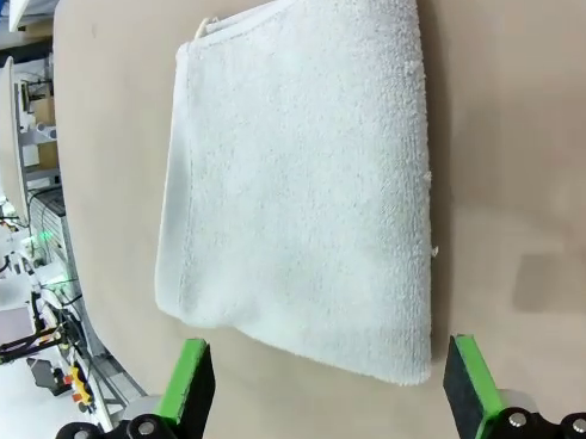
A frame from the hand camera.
Input: Say the depth of pixel x=318, y=274.
Output: about 22.0 cm
Input: Pixel x=470, y=269 is how far from the camera?
Output: about 17.1 cm
Input: Say whether pixel x=204, y=164 sits closer to the lens than pixel x=48, y=432 does. Reply YES or NO.
Output: YES
Input: Pixel x=221, y=309 and pixel x=409, y=166: which of them is farther from the lens?
Output: pixel x=221, y=309
Input: Distance between pixel x=221, y=309 and pixel x=470, y=269 please
Output: about 17.8 cm
